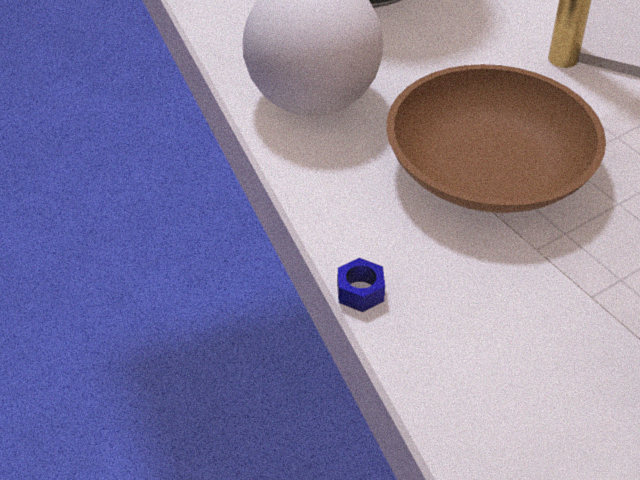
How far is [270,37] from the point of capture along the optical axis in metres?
0.413

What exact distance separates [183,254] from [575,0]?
2.892 feet

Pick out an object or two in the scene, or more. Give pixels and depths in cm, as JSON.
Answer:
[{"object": "bowl", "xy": [495, 137], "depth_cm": 43.4}, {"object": "ball", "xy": [312, 52], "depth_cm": 41.0}]

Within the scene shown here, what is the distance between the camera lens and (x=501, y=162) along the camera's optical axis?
1.390 feet

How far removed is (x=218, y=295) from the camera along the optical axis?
1237 millimetres

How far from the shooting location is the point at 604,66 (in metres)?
0.473

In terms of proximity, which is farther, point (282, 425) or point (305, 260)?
point (282, 425)

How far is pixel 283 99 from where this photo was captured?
426mm

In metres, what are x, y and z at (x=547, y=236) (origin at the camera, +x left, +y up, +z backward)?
(-0.084, 0.001, -0.401)

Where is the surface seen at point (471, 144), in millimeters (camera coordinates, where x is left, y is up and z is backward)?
(-60, 38, -431)

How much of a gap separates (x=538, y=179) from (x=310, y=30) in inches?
4.10

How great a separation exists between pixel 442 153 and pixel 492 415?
0.399 ft

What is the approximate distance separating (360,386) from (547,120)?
140 mm

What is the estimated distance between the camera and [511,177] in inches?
16.44

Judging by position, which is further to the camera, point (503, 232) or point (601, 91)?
point (601, 91)

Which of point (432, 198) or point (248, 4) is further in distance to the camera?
point (248, 4)

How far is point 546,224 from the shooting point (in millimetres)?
406

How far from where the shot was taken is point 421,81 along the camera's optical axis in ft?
1.425
